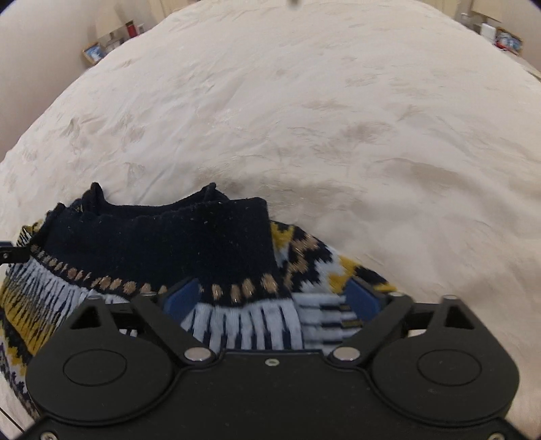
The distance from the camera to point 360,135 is twenty-five centimetres.
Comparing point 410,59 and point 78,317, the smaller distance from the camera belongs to point 78,317.
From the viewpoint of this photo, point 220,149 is twenty-six centimetres away.
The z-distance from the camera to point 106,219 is twenty-three centimetres.
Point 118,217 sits twenty-three centimetres from the camera.
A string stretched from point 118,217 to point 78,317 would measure nineteen centimetres.
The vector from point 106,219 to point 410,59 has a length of sixty-two centimetres.
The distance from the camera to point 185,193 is twenty-three centimetres.
